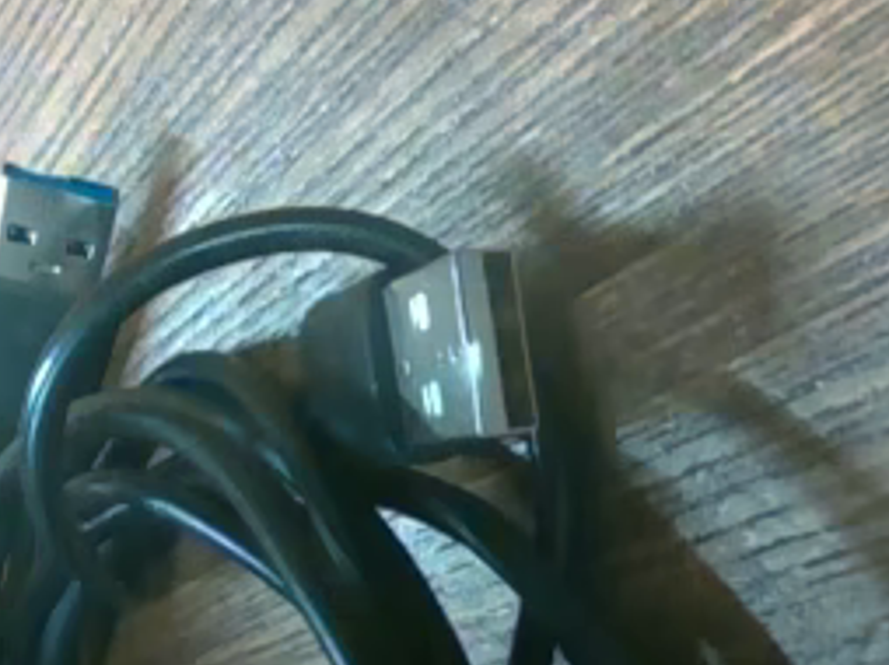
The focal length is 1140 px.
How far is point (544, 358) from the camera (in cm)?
9.3
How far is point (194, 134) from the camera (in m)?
0.120
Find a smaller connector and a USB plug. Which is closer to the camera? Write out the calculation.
Smaller connector: at (414, 337), depth ≈ 8.7 cm
USB plug: at (40, 267), depth ≈ 12.7 cm
Depths: 8.7 < 12.7
Closer to the camera: smaller connector
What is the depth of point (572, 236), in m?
0.090
